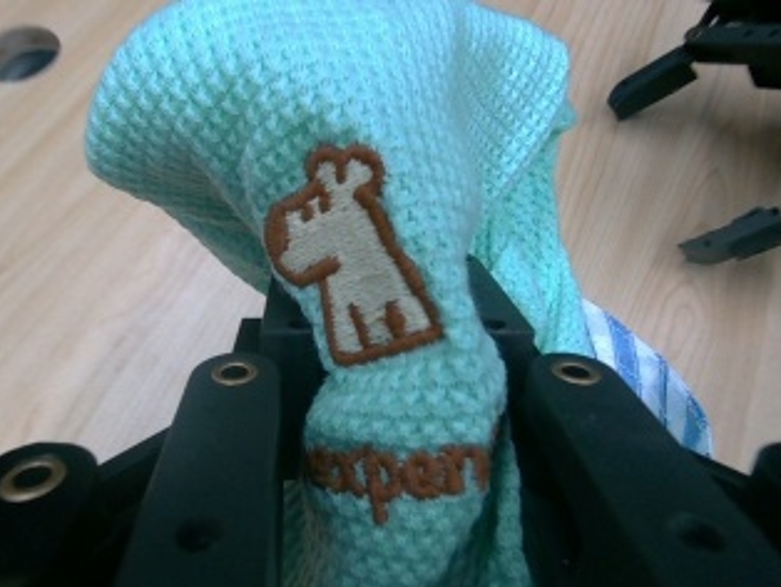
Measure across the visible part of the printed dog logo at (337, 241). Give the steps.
Real size ≈ 2.9 cm
Opposite edges: (309, 162), (379, 356)
Size in pixels = sqrt((379 - 309)^2 + (356 - 162)^2) = 206 px
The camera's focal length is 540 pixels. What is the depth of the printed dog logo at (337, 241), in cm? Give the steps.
Distance from the camera = focal length * real size / size in pixels = 540 * 2.9 / 206 = 7.6 cm
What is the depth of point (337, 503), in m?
0.073
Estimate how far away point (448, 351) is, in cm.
7.3
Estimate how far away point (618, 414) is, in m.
0.068
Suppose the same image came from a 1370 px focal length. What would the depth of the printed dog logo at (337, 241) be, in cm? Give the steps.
Distance from the camera = focal length * real size / size in pixels = 1370 * 2.9 / 206 = 19.3 cm
